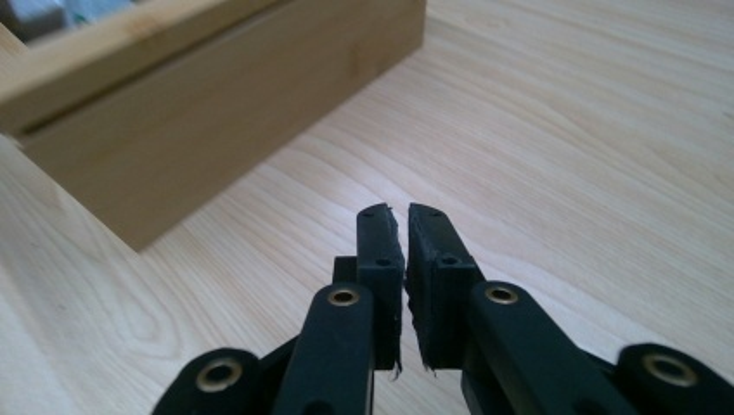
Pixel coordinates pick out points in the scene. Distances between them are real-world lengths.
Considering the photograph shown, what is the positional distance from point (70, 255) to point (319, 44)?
0.17 m

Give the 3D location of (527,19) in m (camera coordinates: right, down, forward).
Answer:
(0.125, -0.146, 0.292)

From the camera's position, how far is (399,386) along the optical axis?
0.14 metres

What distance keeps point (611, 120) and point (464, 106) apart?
0.285ft

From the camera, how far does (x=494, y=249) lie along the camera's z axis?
17.8 cm

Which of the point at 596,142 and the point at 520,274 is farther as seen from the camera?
the point at 596,142

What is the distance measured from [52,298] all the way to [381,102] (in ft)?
0.66

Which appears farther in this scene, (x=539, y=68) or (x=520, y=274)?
(x=539, y=68)

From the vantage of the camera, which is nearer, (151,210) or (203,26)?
(203,26)

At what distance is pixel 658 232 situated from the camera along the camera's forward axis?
7.06 inches

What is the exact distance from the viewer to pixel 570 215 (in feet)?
0.61

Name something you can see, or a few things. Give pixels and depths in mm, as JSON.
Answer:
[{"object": "box wall", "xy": [199, 130], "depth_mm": 173}]

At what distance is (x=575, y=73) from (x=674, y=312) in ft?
0.54

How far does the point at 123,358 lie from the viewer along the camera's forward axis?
15.5 cm

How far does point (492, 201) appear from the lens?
0.19 m

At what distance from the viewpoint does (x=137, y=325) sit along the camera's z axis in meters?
0.16

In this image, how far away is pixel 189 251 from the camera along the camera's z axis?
0.18 m

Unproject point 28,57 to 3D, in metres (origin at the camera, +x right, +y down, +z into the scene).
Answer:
(-0.114, -0.050, 0.126)
